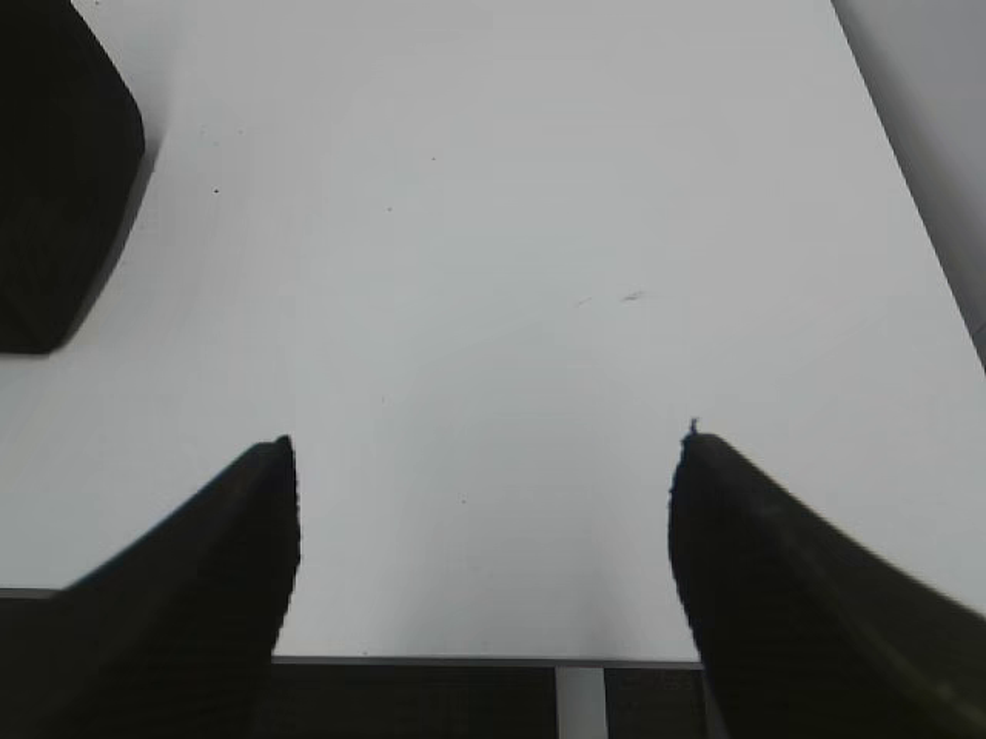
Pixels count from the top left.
How far sideways must you move the gripper to be aligned with the bag at pixel (54, 185)?
Options: left by 19.7 centimetres | right by 19.7 centimetres
left by 19.7 centimetres
How far in the gripper's pointing direction does the bag at pixel (54, 185) lie beyond the fingertips?
Options: 25.9 centimetres | 15.6 centimetres
25.9 centimetres
